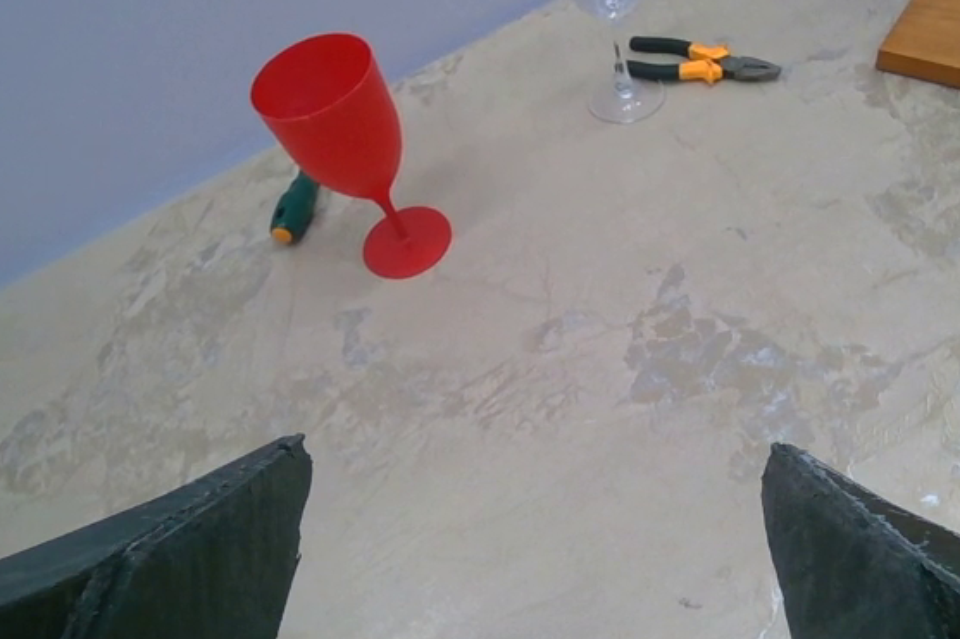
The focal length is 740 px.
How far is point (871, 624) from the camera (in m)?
0.095
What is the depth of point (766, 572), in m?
0.412
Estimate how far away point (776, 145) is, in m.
0.594
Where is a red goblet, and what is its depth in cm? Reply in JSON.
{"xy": [319, 124], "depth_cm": 44.9}
